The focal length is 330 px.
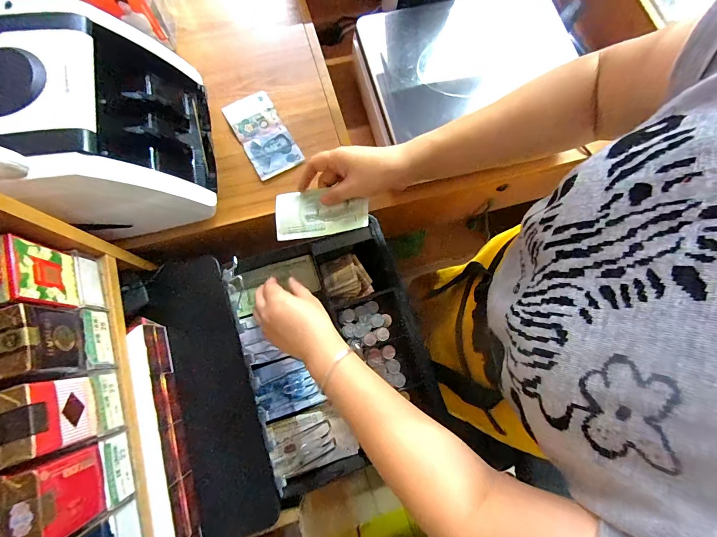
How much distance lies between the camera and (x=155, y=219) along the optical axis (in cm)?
40.3

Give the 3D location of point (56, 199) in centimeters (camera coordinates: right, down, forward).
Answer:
(-30.1, -6.9, 32.7)

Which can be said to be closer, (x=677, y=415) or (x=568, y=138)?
(x=677, y=415)

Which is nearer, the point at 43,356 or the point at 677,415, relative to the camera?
the point at 677,415

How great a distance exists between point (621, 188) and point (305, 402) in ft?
1.382

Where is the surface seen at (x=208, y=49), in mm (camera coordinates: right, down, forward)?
(-236, -345, 516)

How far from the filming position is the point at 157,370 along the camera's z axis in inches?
14.51

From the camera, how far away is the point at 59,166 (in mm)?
299

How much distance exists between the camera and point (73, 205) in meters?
0.341

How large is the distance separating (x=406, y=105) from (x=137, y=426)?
1.762 ft

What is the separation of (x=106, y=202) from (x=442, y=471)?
423 millimetres

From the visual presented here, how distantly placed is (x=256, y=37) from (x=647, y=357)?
2.126 feet

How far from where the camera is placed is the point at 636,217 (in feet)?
0.690

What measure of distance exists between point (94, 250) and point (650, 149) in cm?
49.4

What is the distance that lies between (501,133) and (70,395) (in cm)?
47.1

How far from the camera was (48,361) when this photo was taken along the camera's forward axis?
26.5 centimetres

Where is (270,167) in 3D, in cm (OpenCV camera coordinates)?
(-12.6, -14.4, 46.8)

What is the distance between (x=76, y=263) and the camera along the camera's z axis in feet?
1.068

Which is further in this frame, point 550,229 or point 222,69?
point 222,69

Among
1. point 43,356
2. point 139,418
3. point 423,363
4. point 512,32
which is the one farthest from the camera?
point 512,32

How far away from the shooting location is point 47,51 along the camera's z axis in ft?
1.089

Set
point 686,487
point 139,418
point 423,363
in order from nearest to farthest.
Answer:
point 686,487
point 139,418
point 423,363

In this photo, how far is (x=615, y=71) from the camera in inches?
11.88
